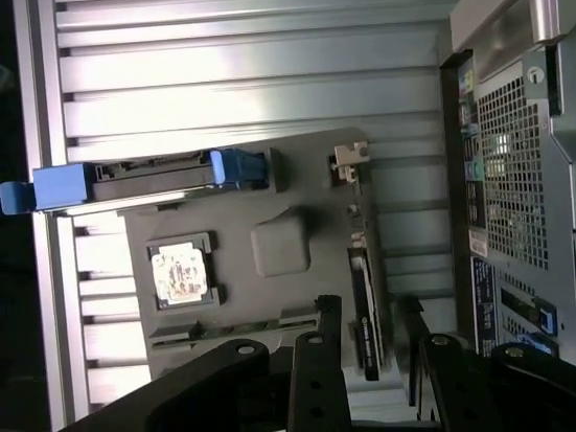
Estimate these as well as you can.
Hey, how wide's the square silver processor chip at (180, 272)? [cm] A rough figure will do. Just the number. 4
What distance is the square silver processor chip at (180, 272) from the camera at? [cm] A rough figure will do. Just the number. 34
